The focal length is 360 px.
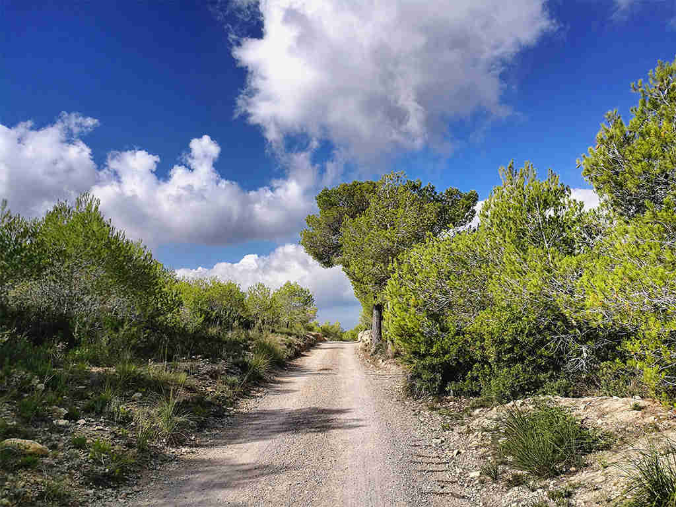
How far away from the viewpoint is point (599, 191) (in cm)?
860

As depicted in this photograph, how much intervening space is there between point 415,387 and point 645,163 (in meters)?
8.97

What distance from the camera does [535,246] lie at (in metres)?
9.77

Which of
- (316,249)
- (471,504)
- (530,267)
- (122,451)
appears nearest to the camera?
(471,504)

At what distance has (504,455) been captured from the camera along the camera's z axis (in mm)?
6508

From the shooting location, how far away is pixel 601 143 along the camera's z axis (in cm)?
830

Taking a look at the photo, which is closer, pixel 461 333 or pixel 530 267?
pixel 530 267

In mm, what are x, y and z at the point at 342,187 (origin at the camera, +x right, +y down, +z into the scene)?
(308, -4755, 25906)

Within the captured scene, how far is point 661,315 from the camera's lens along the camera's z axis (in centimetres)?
629

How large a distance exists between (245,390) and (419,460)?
724cm

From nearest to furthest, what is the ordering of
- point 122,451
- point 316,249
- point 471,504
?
1. point 471,504
2. point 122,451
3. point 316,249

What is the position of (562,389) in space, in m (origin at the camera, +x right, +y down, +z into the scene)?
(5.73, 3.47, 9.21)

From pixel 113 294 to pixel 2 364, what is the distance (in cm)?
547

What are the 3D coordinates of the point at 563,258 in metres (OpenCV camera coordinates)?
(5.50, 0.12, 8.82)

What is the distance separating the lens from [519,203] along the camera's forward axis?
33.6 ft

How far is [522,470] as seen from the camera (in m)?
5.98

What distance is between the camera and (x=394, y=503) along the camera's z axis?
5352mm

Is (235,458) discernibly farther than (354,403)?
No

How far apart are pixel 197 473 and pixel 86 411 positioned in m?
3.18

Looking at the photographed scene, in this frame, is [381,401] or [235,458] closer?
[235,458]

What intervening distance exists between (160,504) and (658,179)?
1050 cm

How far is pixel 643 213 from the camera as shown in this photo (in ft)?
25.9

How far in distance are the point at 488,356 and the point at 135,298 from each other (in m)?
13.0
